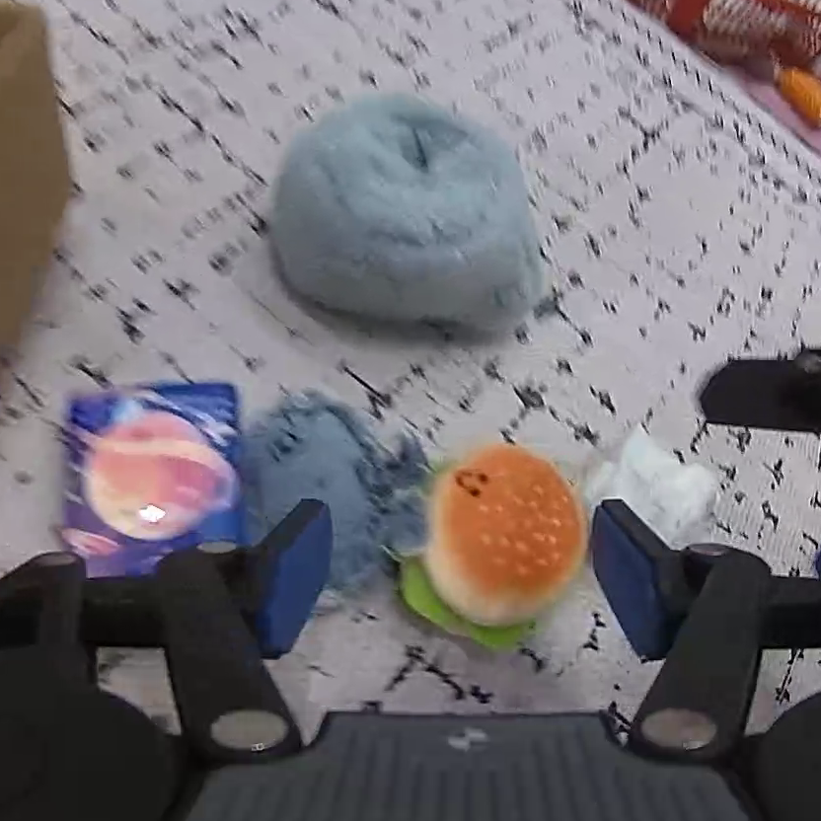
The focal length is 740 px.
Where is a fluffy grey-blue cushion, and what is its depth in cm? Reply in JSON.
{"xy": [399, 217], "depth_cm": 21.1}
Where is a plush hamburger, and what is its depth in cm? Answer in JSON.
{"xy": [508, 538], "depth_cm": 18.9}
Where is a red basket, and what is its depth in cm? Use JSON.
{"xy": [787, 13], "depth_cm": 47.5}
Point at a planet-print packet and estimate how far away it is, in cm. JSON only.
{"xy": [152, 454], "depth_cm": 18.0}
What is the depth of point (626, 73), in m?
0.402
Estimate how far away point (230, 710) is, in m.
0.062
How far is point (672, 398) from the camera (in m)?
0.285
